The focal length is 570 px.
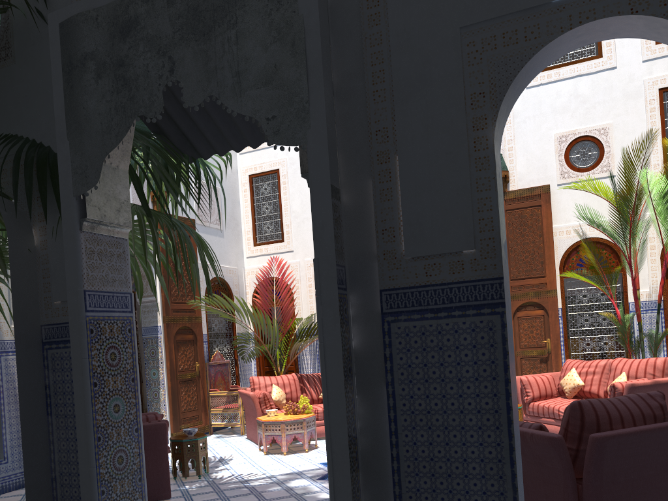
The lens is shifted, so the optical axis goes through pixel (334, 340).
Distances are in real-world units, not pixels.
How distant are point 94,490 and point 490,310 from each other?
5.79ft

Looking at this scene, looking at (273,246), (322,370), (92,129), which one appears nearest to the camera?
(322,370)

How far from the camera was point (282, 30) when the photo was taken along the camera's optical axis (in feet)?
6.49

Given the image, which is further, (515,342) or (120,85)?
(515,342)

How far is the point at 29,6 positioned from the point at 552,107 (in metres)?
5.23

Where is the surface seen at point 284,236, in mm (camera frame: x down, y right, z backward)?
(-1377, -659, -7546)

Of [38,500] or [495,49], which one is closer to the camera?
[495,49]

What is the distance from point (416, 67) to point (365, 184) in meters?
0.45

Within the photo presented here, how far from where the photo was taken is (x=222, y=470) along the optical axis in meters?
4.76

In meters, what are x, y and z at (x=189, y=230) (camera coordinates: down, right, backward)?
(-0.61, -0.80, -3.15)

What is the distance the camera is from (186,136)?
3.19 m

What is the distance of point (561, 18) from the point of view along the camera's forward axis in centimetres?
188

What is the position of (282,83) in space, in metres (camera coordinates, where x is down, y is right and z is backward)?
(-0.89, -0.18, -1.98)

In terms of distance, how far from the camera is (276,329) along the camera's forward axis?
6.41 meters

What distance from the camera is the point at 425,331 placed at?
2.10m

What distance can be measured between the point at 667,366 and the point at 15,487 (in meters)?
5.27

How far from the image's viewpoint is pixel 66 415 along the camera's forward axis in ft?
9.33

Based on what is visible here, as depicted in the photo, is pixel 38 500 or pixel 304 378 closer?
pixel 38 500

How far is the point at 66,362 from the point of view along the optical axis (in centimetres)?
283

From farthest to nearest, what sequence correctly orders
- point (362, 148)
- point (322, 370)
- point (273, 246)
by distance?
1. point (273, 246)
2. point (362, 148)
3. point (322, 370)

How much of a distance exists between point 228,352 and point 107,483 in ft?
16.8

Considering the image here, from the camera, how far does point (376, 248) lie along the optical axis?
85.2 inches

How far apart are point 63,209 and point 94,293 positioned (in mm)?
375
